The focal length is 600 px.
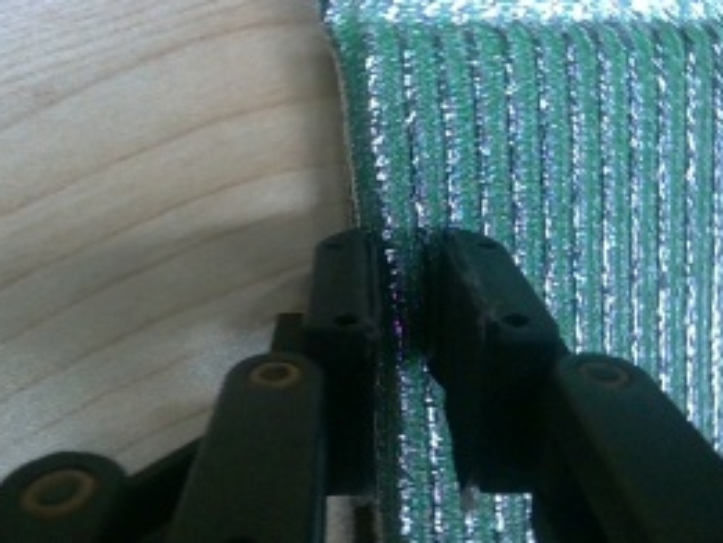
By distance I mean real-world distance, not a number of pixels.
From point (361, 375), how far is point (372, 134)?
40 millimetres

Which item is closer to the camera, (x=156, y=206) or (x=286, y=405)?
(x=286, y=405)

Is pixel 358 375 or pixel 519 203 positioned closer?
pixel 358 375

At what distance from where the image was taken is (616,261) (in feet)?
0.364

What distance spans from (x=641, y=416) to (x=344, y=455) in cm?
3.5

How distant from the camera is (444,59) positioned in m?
0.096

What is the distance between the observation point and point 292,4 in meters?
0.107

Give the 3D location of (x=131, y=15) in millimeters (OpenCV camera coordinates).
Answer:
(-39, -43, 100)

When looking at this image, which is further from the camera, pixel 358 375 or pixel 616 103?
pixel 616 103

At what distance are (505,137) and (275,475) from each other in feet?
0.224

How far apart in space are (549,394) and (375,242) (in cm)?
3.7

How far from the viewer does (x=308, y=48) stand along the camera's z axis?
10.6cm

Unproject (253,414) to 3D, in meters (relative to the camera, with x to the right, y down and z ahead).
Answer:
(-0.012, 0.015, 0.065)

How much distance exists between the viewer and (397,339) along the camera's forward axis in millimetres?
99

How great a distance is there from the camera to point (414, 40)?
0.095 m

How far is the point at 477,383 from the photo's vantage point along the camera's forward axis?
3.06 inches

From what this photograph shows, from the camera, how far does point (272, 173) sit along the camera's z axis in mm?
110

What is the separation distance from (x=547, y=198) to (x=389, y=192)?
28mm

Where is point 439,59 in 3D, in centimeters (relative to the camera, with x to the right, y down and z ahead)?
(1.2, -3.4, 9.6)

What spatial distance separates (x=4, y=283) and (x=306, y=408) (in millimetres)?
64

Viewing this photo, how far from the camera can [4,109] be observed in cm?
9.6
